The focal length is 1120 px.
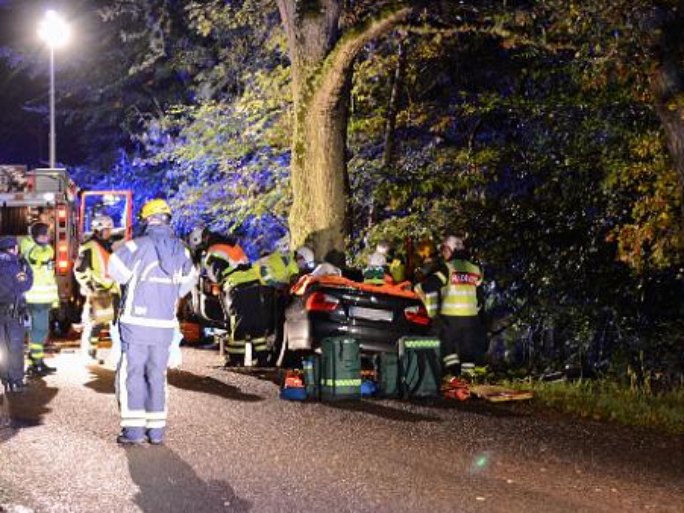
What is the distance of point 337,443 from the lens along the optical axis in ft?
29.3

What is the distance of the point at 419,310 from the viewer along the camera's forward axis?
494 inches

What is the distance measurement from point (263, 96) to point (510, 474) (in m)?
13.5

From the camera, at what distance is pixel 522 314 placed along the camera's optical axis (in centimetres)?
1536

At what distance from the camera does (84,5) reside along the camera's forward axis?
32.9m

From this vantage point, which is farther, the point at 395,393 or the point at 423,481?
the point at 395,393

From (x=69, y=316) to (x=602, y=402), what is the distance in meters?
11.3

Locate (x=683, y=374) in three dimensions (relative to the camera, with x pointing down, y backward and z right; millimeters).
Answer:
(1515, -14773, 4391)

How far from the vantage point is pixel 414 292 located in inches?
512

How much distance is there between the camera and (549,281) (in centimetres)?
1495

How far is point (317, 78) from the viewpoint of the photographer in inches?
673

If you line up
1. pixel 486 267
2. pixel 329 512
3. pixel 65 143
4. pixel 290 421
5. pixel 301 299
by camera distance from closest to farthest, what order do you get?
pixel 329 512 < pixel 290 421 < pixel 301 299 < pixel 486 267 < pixel 65 143

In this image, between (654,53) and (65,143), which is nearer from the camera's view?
(654,53)

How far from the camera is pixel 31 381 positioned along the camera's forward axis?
41.6 ft

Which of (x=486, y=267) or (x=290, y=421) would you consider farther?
(x=486, y=267)

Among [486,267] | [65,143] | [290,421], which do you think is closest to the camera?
[290,421]

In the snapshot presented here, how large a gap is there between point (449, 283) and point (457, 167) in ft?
13.4

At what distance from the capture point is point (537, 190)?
15123mm

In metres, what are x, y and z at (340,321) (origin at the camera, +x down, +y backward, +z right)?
(0.70, -12.24, -0.02)

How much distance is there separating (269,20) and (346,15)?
612 cm

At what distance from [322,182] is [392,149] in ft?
7.41

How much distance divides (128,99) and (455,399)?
79.1ft

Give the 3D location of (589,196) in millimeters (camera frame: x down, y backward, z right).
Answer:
(-770, -14583, 3162)
